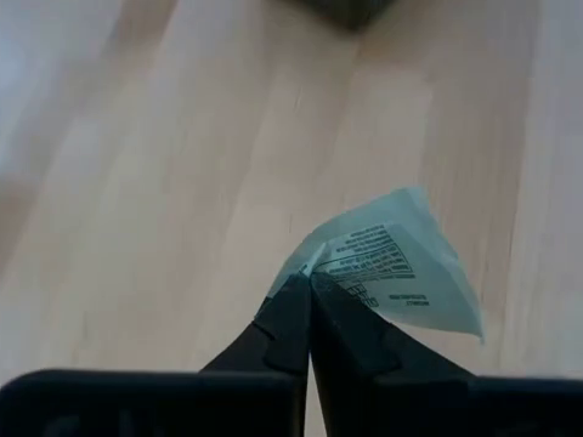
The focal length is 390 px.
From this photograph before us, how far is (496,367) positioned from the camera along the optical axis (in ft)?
0.58

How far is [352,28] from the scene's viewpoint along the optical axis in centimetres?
25.1

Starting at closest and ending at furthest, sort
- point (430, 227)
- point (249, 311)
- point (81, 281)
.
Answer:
point (430, 227), point (249, 311), point (81, 281)

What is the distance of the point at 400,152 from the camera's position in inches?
8.62

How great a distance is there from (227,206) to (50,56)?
0.683 feet

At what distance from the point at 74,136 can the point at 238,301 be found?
17.0cm

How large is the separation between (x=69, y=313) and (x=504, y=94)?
0.27 metres

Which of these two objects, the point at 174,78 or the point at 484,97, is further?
the point at 174,78

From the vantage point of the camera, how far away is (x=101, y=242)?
0.23 m

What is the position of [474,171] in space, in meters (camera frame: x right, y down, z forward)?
(0.092, -0.024, 0.209)

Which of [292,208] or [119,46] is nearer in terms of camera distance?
[292,208]

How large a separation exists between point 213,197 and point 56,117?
146mm

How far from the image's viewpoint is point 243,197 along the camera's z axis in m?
0.23

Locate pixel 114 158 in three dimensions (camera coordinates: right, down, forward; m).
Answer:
(-0.117, -0.040, 0.250)

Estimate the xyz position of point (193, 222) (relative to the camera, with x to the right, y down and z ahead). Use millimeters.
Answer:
(-57, 3, 225)

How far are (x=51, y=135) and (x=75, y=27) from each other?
0.10m

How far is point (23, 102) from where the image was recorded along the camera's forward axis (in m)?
0.28

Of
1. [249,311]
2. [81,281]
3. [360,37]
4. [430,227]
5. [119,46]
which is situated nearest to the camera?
[430,227]

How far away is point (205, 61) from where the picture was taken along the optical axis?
0.26m

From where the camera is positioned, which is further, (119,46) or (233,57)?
(119,46)

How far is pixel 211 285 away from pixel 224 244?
0.02 metres

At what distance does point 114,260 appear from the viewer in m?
0.23

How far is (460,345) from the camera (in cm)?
18.3
